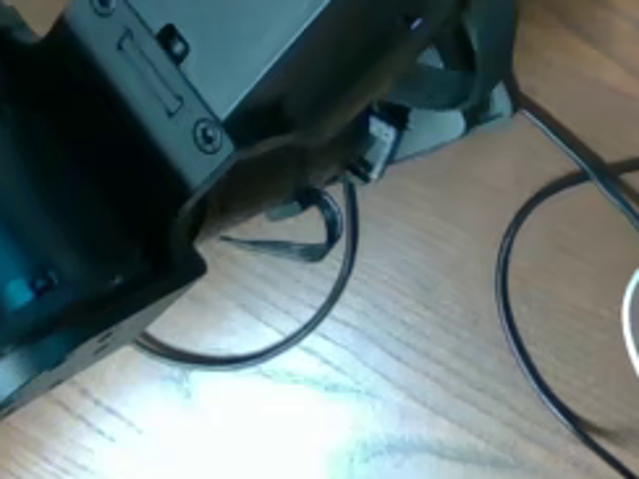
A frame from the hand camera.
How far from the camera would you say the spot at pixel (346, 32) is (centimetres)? 17.5
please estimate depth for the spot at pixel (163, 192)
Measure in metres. 0.189
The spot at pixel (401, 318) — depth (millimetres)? 414
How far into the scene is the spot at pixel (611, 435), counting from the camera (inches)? 15.6
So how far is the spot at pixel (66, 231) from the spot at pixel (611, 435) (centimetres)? 31.4
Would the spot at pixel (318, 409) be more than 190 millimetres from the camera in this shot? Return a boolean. true
